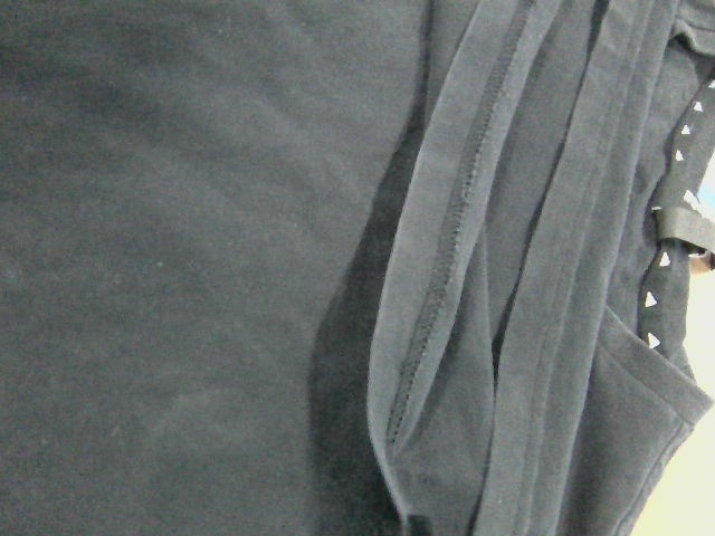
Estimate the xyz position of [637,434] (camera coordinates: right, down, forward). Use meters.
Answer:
(0.113, 0.069, 0.209)

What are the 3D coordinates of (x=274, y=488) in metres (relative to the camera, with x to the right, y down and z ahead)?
(-0.025, 0.067, 0.155)

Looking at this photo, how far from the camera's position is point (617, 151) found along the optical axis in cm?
22.9

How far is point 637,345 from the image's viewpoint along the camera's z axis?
22.2cm

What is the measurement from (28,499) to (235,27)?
0.160m

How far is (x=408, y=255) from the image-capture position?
17.7 cm

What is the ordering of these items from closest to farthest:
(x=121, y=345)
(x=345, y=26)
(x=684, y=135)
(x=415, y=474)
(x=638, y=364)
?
1. (x=121, y=345)
2. (x=415, y=474)
3. (x=345, y=26)
4. (x=638, y=364)
5. (x=684, y=135)

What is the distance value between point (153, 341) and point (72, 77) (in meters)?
0.087

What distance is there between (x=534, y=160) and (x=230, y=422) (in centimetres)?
15.9

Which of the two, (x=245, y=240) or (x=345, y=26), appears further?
(x=345, y=26)

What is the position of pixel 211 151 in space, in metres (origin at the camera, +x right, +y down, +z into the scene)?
(-0.049, -0.038, 0.171)

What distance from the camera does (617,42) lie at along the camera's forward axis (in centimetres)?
24.8

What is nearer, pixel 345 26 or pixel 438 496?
pixel 438 496

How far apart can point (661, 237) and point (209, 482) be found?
216 mm

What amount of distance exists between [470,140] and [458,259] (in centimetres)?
4.9

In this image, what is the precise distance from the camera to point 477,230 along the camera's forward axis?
0.625 ft

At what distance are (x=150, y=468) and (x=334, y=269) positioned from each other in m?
0.082

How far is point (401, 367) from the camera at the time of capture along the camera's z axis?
0.549 feet

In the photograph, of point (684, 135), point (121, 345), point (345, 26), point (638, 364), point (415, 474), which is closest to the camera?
point (121, 345)

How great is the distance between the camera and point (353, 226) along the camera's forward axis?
18.3 centimetres

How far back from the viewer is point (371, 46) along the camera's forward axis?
7.92 inches

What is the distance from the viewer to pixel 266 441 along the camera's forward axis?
0.158 metres

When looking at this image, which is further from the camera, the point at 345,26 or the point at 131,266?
the point at 345,26
